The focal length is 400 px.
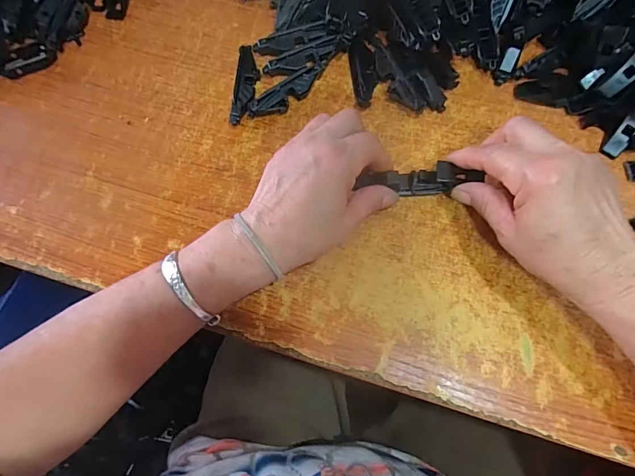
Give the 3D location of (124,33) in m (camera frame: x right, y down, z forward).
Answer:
(-0.196, -0.207, 0.402)

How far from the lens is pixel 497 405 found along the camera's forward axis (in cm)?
27.8

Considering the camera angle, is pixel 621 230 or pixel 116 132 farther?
pixel 116 132

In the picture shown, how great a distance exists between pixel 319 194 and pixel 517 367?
0.19 meters

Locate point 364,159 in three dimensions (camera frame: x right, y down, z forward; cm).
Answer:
(3.3, -5.5, 27.9)

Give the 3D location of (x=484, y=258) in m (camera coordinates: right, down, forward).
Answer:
(0.132, 0.016, 0.312)

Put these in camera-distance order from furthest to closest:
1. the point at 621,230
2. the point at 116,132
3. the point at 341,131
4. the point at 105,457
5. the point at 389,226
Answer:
the point at 105,457 → the point at 116,132 → the point at 389,226 → the point at 341,131 → the point at 621,230

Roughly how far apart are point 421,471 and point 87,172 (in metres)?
0.42

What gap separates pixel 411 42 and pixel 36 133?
0.35 metres

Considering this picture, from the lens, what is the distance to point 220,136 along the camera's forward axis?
356 millimetres

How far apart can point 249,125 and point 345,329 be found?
19.9cm

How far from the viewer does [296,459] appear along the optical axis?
0.36 m

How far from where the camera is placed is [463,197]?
0.30m

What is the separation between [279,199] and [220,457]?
0.28m

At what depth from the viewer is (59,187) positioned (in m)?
0.34

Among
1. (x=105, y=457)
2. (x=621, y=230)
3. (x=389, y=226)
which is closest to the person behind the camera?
(x=621, y=230)

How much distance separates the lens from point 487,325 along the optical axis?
0.30m

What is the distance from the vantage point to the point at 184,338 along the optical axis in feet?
0.90

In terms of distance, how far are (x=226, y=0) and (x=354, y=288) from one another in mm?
329

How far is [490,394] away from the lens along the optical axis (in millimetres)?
280

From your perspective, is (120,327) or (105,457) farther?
(105,457)

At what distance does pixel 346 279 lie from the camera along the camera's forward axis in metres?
0.31
